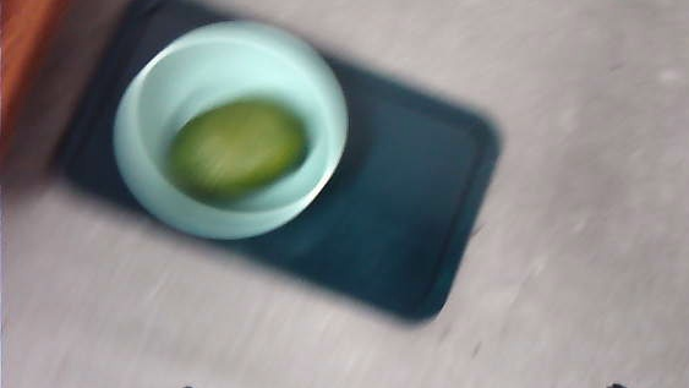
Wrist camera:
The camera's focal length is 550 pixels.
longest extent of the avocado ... 8.1 centimetres
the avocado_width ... 5.3 centimetres
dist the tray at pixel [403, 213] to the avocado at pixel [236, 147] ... 11.7 centimetres
